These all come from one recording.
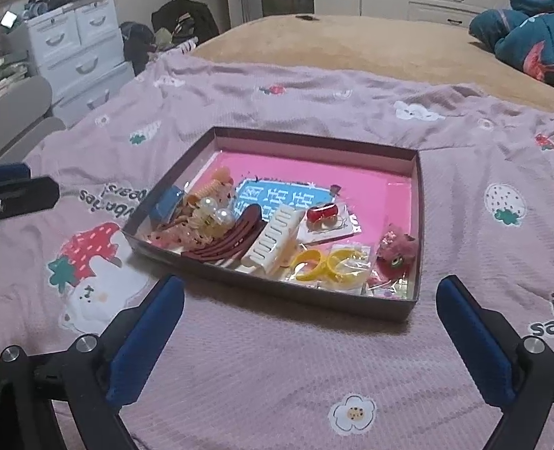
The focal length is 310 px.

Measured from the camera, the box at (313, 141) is 0.417 meters away.
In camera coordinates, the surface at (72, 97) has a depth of 1.161 meters.
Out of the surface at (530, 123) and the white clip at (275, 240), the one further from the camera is the surface at (530, 123).
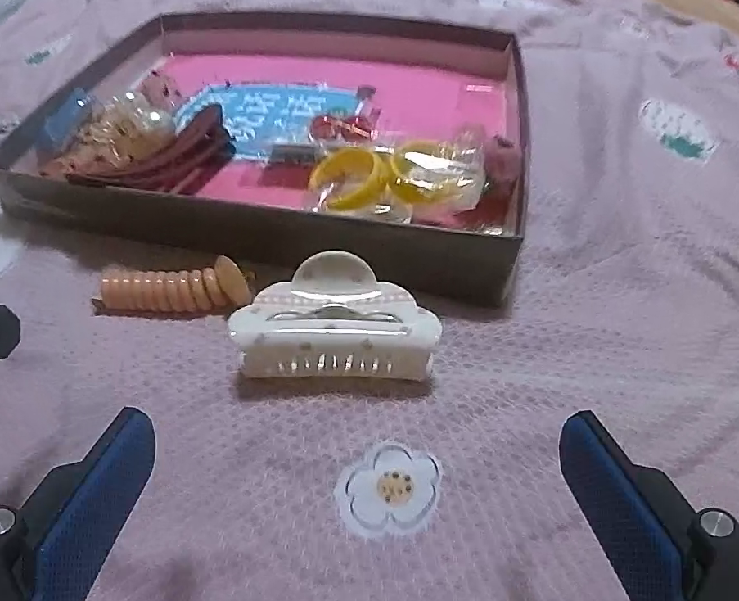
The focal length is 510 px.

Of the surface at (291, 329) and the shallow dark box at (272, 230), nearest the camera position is the surface at (291, 329).
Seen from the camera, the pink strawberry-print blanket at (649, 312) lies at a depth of 0.203 meters.
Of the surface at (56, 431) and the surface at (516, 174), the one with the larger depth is the surface at (516, 174).
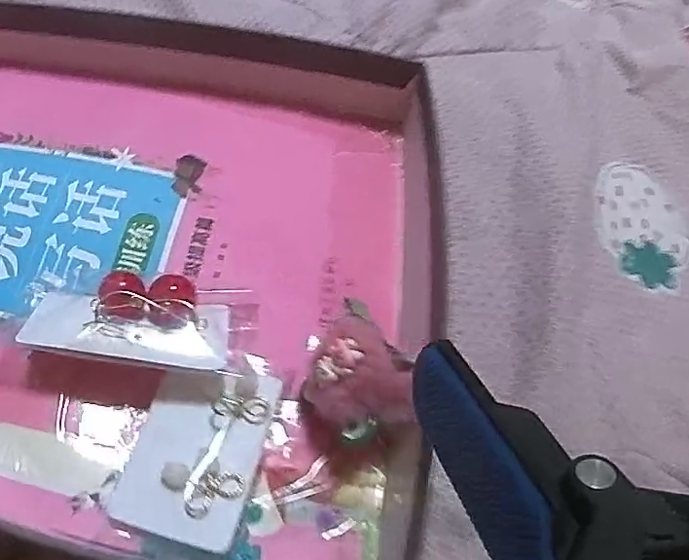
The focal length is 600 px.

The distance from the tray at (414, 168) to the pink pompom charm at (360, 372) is 0.114 meters.
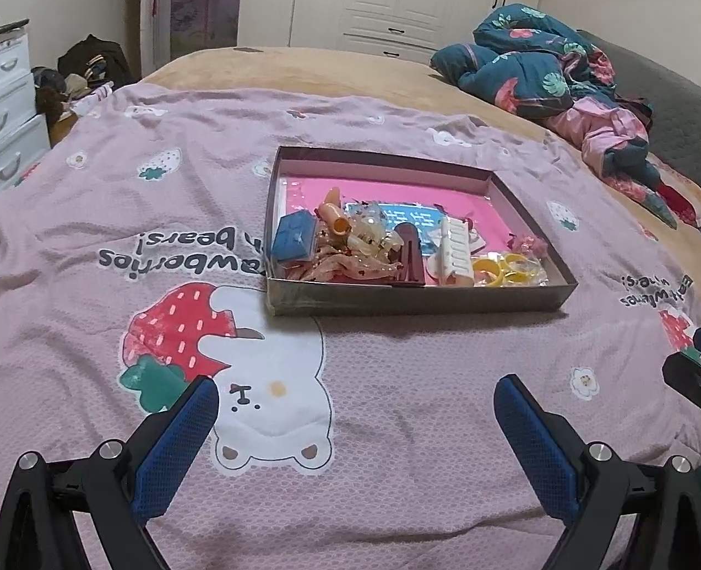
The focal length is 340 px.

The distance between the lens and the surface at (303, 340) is 0.246 meters.
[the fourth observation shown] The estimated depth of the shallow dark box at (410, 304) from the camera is 0.266 meters.
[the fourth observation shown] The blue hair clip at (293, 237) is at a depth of 0.271 meters.
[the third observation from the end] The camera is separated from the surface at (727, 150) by 0.274 meters.
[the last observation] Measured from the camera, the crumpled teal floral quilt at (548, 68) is 0.887 meters away.
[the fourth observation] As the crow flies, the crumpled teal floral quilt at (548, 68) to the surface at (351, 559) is 1.394 meters.
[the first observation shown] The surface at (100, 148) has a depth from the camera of 0.497 meters.
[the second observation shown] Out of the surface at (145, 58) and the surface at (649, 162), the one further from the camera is the surface at (145, 58).
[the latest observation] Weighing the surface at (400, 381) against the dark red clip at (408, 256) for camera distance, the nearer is the surface at (400, 381).
